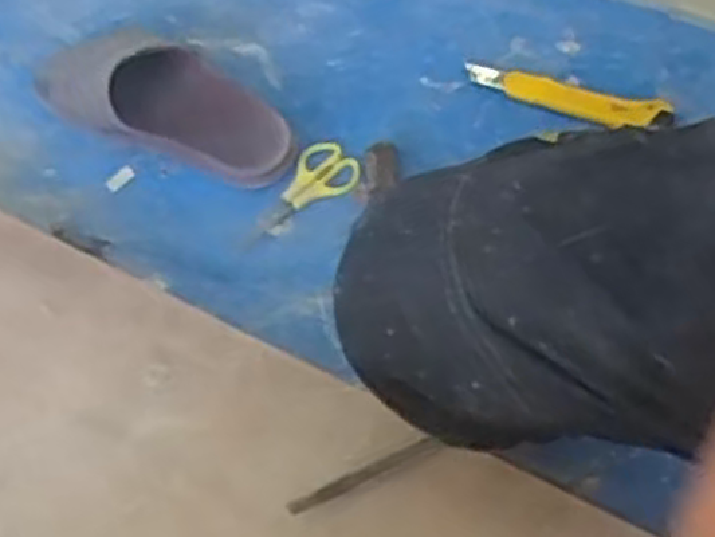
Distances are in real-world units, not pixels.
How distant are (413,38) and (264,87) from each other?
142 mm

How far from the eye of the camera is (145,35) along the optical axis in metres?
0.905

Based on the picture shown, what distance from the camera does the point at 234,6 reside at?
0.967m

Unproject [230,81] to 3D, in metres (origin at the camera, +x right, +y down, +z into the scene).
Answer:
(-0.111, -0.164, 0.907)

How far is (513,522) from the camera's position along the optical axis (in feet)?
2.233

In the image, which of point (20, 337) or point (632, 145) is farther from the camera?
point (20, 337)

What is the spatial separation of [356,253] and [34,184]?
42.8 cm

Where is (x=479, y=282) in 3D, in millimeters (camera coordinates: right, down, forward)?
(62, 7, 522)

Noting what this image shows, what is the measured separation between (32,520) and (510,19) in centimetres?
56.1

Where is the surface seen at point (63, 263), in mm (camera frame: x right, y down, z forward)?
(-218, -5, 798)

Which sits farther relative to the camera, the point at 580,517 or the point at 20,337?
the point at 20,337

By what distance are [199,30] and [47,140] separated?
16.8cm

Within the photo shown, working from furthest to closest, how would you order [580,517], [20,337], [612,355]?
1. [20,337]
2. [580,517]
3. [612,355]

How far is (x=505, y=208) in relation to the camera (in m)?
0.531

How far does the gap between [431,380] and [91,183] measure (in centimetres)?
44.1

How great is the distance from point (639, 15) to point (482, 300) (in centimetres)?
50.6

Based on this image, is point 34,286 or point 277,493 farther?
point 34,286

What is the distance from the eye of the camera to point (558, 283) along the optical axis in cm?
50.8

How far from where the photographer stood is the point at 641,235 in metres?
0.496

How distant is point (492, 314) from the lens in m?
0.520

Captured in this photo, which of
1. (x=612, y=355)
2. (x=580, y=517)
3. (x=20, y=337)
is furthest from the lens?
(x=20, y=337)

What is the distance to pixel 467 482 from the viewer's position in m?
0.694

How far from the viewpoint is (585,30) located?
2.996 feet
